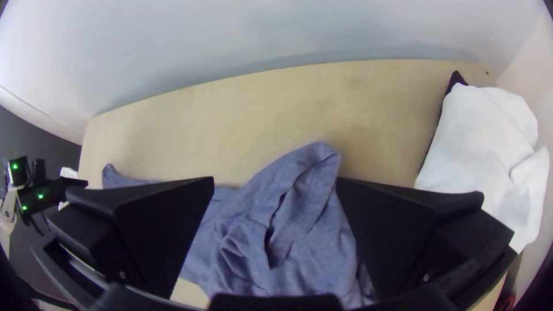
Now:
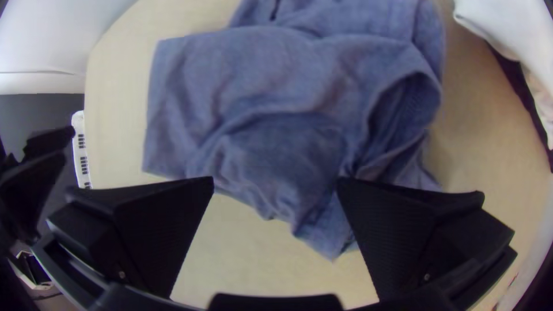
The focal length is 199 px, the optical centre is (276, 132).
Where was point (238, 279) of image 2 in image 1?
out of view
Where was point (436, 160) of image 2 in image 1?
hidden
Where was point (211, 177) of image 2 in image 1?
on the gripper
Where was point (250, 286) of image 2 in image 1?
out of view
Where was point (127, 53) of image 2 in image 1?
[131, 155]
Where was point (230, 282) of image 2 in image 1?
out of view
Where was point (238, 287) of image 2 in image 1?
out of view
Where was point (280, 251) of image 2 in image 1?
out of view
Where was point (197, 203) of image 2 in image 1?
on the gripper
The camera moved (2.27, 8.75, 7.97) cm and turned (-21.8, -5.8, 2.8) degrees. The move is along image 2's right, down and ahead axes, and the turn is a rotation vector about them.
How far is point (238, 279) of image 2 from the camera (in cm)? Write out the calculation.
Same point in image 1: out of view, so can't triangulate
Depth: about 22.4 cm
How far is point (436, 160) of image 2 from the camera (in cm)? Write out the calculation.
Same point in image 1: hidden, so can't triangulate
Depth: about 13.1 cm
